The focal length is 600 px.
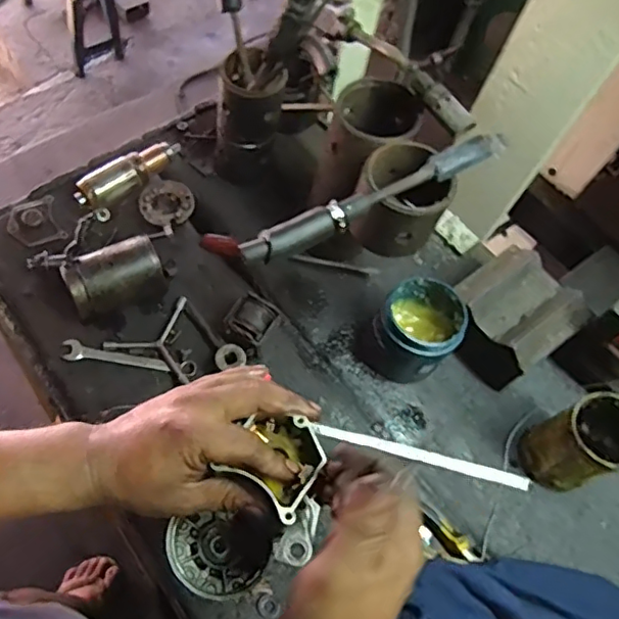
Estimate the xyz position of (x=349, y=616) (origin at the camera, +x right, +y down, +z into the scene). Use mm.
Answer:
(20, 169, 334)

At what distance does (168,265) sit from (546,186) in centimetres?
85.1

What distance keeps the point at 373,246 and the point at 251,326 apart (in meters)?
0.178

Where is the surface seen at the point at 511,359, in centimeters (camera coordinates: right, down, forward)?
(21.6, 5.4, 69.8)

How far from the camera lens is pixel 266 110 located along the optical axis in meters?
0.748

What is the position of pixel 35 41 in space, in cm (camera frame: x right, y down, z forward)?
(-117.7, -115.2, 241.8)

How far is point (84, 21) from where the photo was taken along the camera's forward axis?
2387mm

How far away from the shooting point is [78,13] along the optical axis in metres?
2.414

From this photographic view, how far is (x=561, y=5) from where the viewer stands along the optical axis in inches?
29.14

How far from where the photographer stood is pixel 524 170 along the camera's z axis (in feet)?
2.966

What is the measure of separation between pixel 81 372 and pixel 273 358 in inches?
9.42

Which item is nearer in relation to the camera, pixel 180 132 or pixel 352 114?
pixel 352 114

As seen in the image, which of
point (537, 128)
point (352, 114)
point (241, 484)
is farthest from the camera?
point (537, 128)

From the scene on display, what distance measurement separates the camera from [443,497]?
687mm

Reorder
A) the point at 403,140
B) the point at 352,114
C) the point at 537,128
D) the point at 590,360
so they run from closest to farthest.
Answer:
the point at 403,140 → the point at 352,114 → the point at 590,360 → the point at 537,128

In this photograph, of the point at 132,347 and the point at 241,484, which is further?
the point at 132,347

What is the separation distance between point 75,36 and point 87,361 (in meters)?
2.234

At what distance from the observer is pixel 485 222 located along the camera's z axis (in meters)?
0.981

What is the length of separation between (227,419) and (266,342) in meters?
0.328

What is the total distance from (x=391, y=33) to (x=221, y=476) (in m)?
2.157

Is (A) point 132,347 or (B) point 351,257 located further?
(B) point 351,257

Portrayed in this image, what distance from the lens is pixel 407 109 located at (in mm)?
678

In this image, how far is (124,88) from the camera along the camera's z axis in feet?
8.219
